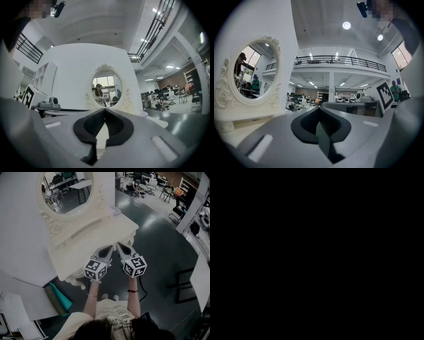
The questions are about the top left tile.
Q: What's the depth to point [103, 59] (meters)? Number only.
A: 0.849
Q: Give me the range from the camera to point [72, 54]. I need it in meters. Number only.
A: 0.957
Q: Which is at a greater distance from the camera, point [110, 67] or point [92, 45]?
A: point [92, 45]
